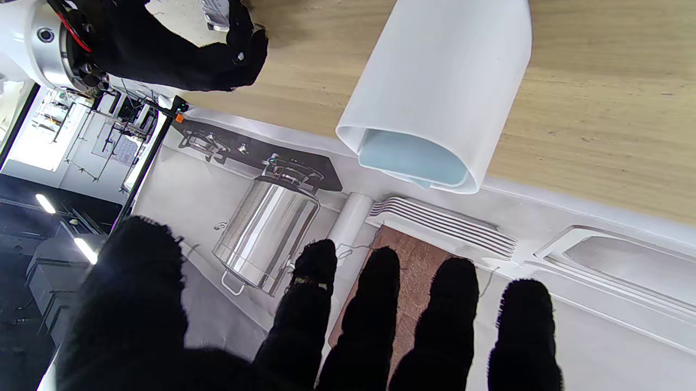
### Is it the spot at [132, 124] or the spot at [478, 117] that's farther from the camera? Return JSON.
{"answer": "spot at [132, 124]"}

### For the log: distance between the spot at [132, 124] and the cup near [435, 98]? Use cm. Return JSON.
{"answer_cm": 558}

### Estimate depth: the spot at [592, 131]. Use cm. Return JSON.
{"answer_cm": 27}

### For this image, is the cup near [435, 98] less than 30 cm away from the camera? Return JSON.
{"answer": true}

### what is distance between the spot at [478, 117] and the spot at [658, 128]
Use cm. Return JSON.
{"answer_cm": 19}

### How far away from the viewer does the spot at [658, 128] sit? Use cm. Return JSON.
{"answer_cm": 23}

